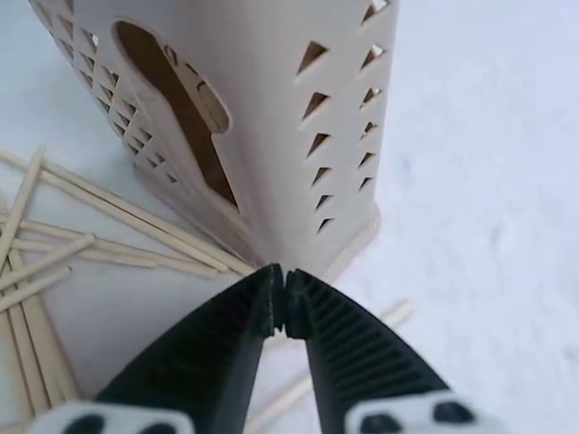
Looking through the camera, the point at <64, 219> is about 26.4 cm away.
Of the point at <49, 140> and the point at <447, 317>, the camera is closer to the point at <447, 317>.
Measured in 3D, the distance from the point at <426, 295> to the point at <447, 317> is 1.4 cm.
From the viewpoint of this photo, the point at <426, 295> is 21.2 cm away.
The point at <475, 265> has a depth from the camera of 21.8 cm.
